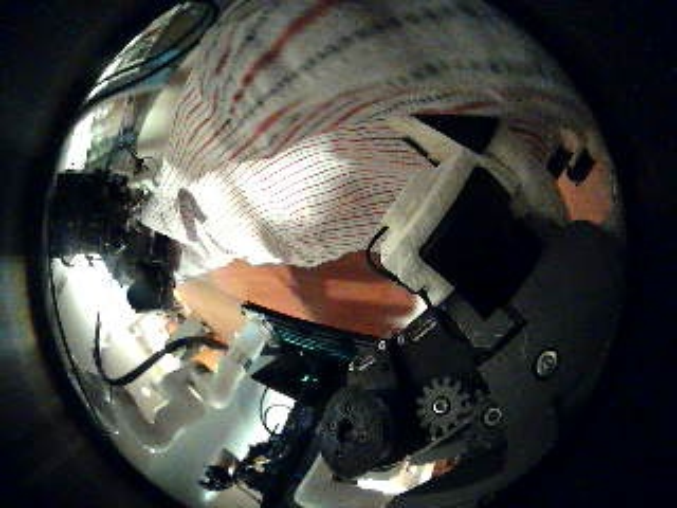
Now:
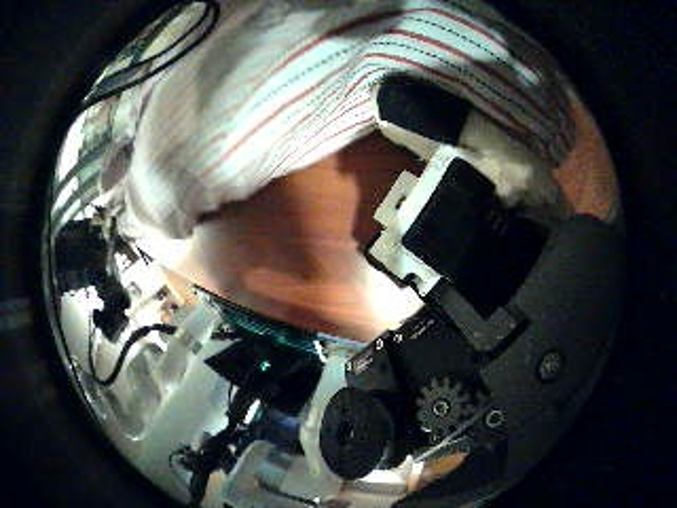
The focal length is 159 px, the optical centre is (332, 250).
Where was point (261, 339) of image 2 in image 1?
[310, 353]
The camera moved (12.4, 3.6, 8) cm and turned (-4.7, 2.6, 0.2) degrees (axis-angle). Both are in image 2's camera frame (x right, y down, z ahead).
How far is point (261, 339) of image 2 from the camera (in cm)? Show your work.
In image 1: (310, 353)
Lens distortion: too large to triangulate
Estimated depth ≈ 43.3 cm
